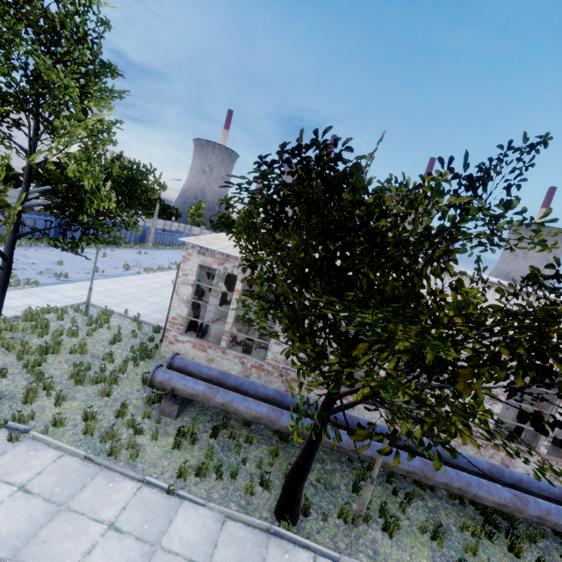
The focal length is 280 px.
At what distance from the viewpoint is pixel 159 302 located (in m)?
18.6

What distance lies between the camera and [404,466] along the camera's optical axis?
25.1 ft

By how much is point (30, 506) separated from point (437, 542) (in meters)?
8.97

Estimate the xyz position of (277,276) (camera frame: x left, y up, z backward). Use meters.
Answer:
(0.07, 0.08, -4.72)

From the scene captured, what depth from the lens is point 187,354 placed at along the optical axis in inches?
468

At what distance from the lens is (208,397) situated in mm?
8250

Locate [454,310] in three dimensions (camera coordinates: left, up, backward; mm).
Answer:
(-1854, -314, -3004)

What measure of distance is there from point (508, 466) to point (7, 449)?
50.9 feet

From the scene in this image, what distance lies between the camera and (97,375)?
902 centimetres

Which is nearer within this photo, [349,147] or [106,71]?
[349,147]

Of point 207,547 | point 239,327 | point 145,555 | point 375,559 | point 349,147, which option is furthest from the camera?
point 239,327

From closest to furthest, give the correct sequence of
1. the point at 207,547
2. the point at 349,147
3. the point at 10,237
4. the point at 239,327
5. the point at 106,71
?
the point at 349,147
the point at 207,547
the point at 106,71
the point at 10,237
the point at 239,327

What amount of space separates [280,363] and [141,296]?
12165 mm

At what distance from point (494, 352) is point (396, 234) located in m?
2.38

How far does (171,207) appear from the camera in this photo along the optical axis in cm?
6438

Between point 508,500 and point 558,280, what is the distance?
665 centimetres

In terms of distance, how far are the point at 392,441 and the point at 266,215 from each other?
12.0ft

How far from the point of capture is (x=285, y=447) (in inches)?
342

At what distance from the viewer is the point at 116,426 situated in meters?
7.69

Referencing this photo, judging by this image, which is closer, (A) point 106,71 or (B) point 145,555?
(B) point 145,555

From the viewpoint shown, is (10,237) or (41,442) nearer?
(41,442)

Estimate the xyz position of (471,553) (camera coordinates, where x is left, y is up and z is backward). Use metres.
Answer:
(-4.68, -6.68, -6.88)

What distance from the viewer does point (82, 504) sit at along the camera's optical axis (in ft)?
18.3
